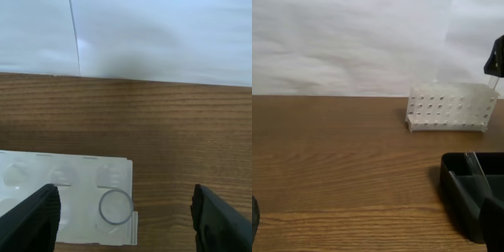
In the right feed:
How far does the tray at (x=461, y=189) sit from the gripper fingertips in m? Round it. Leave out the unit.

0.24

